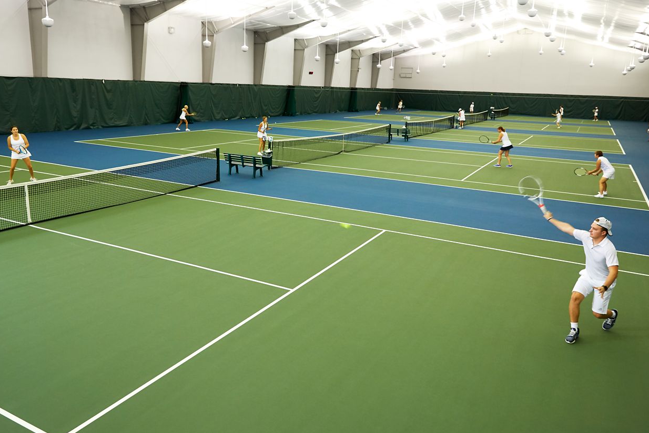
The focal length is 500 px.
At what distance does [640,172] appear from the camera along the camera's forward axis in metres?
19.2

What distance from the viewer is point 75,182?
13.6 m

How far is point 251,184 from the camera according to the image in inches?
568

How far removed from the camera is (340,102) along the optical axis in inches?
2012

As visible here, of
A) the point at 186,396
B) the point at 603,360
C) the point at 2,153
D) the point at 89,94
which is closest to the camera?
the point at 186,396

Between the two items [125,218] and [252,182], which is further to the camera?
[252,182]

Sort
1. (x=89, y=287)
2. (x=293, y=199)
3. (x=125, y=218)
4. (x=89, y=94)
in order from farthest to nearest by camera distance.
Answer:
(x=89, y=94) → (x=293, y=199) → (x=125, y=218) → (x=89, y=287)

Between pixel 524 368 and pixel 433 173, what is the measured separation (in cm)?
1251

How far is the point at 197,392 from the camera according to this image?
4.75 m

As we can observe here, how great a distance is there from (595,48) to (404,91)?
21.4 metres

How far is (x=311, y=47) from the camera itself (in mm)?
47233

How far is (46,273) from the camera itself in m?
7.43

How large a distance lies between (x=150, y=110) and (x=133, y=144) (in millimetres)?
9921

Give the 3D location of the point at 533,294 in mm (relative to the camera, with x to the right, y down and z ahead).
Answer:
(3026, 1135, 7433)

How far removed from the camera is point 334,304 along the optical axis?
6.84 m

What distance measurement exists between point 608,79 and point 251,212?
52.8 meters

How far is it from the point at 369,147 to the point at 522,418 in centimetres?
2000

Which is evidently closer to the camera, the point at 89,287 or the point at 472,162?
the point at 89,287

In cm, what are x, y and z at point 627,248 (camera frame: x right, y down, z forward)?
(585, 61, 996)

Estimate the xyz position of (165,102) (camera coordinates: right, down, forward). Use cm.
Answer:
(-1002, -716, 3129)

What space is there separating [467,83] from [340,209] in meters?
52.7

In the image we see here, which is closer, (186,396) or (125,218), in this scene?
(186,396)

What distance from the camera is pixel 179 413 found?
4.44 m
